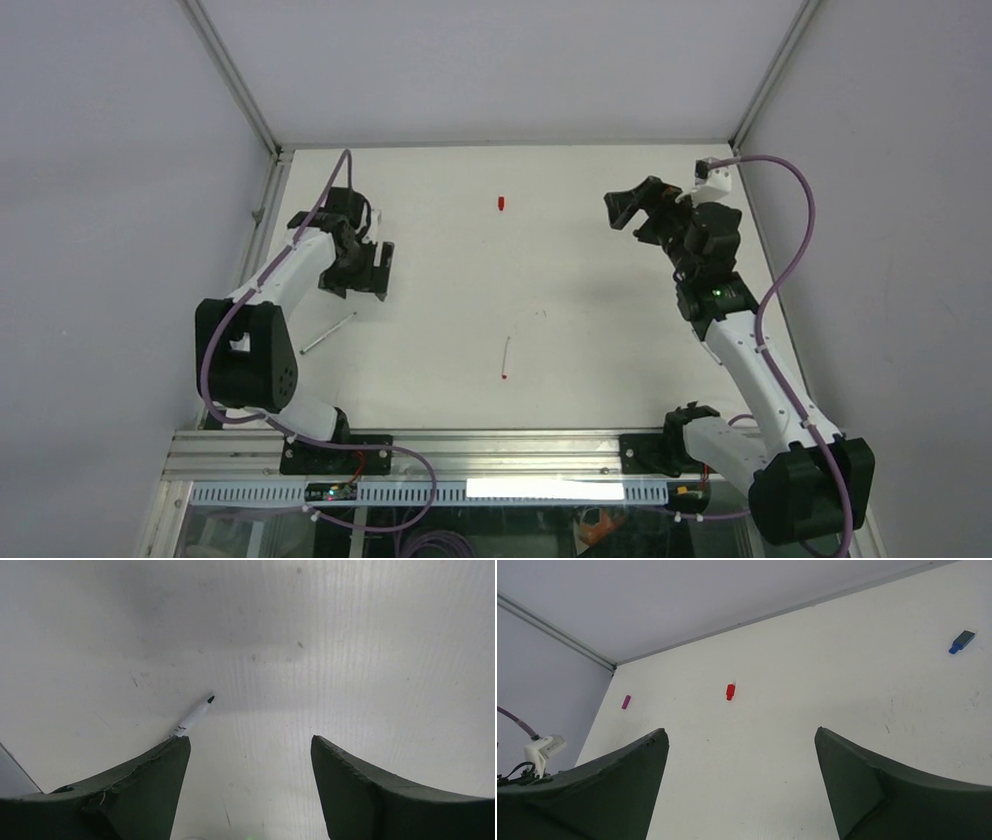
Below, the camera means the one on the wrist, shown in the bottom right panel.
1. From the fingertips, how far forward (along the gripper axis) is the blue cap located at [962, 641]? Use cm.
20.0 cm.
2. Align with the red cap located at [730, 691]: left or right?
Left.
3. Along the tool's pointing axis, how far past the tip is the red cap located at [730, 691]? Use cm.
26.8 cm.
